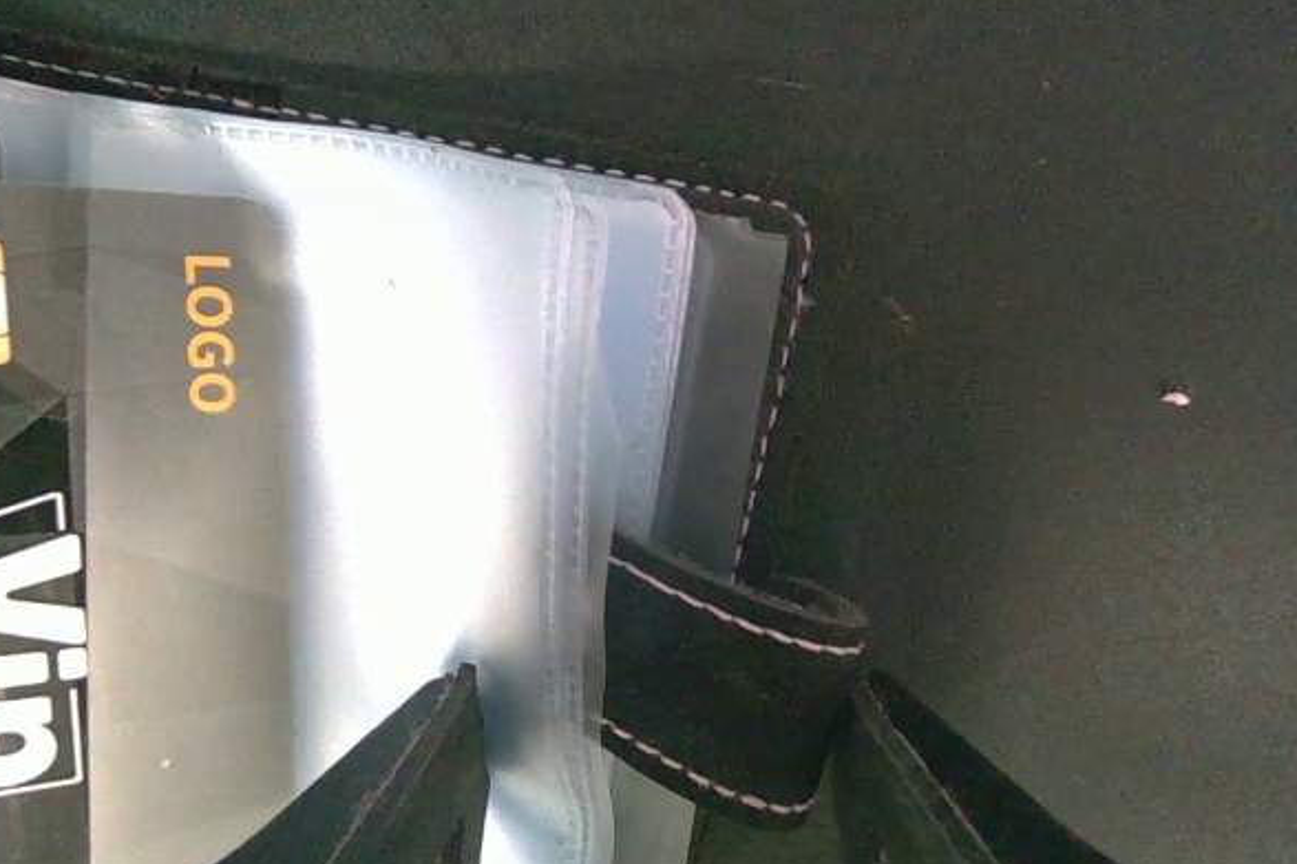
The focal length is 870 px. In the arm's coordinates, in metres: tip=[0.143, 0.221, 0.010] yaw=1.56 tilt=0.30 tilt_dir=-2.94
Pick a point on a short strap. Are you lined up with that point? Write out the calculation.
Short strap: at (734, 677)
Going straight down, the gripper lands at: (659, 721)
Error right in the image ~ 0.008 m
Error up in the image ~ 0.012 m
Image right, in the arm's axes = (cos(yaw), sin(yaw)) = (cos(1.56), sin(1.56)) = (0.011, 1.000)
Image up, in the arm's axes = (-sin(yaw), cos(yaw)) = (-1.000, 0.011)
Move = error right * image right + error up * image up = 0.008 * (0.011, 1.000) + 0.012 * (-1.000, 0.011) = (-0.012, 0.008) m
Target = tip + move = (0.143, 0.221) + (-0.012, 0.008) = (0.131, 0.229) m
Length of the move = sqrt((-0.012)**2 + 0.008**2) = 0.014 m
Lined up (within 0.02 m)? 0.014 < 0.02, so yes
